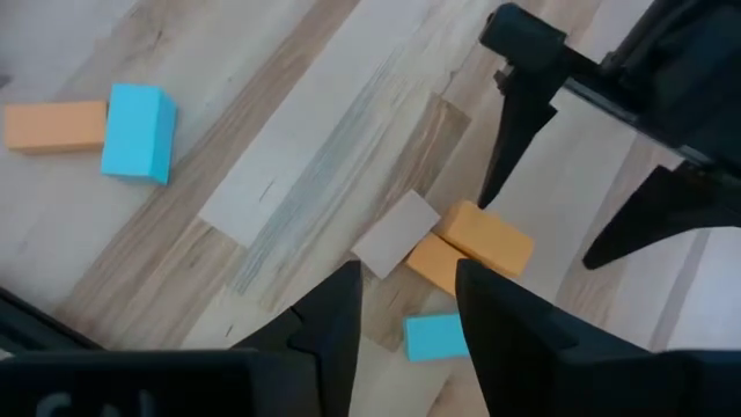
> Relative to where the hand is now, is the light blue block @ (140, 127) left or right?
I'm going with left.
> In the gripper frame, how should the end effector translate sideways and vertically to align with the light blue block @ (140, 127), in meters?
Move 0.162 m left and 0.025 m up.
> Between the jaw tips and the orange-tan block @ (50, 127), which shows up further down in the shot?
The jaw tips are further down in the shot.
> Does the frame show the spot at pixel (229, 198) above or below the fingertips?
In the frame, the spot at pixel (229, 198) is above the fingertips.
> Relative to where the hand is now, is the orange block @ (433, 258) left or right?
I'm going with right.
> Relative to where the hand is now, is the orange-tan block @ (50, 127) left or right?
I'm going with left.
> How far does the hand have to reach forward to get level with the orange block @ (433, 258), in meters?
It's 0.152 m.
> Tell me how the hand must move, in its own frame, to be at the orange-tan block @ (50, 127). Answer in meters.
You'd move 0.225 m left, 0.024 m up and 0.152 m forward.
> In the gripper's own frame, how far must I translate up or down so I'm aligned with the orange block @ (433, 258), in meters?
The up/down offset of the orange block @ (433, 258) from the tool axis, in the gripper's frame, is 0.071 m down.
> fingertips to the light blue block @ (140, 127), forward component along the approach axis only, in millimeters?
The light blue block @ (140, 127): 148 mm.
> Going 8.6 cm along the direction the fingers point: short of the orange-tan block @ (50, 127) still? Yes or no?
yes
